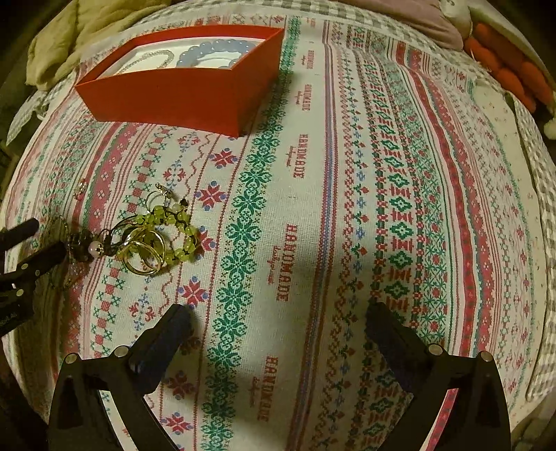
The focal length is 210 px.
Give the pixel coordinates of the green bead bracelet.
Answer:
(170, 236)

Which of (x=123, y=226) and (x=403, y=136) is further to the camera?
(x=403, y=136)

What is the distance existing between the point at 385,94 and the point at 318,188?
0.472ft

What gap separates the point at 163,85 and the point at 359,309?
17.9 centimetres

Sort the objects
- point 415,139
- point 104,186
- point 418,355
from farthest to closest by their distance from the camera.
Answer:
point 415,139
point 104,186
point 418,355

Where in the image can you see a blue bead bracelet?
[214,48]

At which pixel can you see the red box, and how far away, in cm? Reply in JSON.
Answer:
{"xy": [188, 94], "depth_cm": 10.0}

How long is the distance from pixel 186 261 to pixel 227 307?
3.5cm

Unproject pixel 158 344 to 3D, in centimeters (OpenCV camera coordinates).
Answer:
(-4.9, 4.1, 7.1)

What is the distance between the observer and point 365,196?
121mm

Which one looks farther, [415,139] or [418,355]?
[415,139]

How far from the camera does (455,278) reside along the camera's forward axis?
0.109m

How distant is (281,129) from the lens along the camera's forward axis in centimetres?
13.7

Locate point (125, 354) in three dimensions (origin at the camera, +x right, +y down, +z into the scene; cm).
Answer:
(-6.0, 4.3, 6.0)

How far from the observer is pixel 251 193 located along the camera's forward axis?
0.119 m

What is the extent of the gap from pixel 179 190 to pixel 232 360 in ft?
0.340

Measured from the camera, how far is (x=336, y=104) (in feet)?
0.473

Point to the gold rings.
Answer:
[146, 253]

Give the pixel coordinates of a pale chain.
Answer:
(153, 59)

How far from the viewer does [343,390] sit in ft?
0.299

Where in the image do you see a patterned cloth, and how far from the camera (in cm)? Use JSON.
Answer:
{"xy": [313, 208], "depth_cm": 11.7}

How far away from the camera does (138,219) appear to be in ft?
0.374

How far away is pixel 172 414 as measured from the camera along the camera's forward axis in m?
0.083
